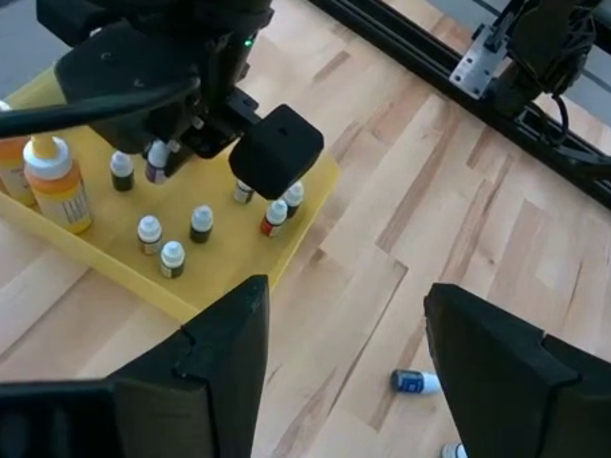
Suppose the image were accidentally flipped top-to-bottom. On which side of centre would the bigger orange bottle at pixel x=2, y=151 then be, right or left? left
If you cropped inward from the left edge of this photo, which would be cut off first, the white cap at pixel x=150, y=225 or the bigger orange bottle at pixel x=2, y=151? the bigger orange bottle
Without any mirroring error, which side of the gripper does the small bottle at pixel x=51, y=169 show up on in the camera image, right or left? left
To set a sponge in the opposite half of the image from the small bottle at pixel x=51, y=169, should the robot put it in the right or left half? right
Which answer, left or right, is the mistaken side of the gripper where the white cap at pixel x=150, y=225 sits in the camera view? right
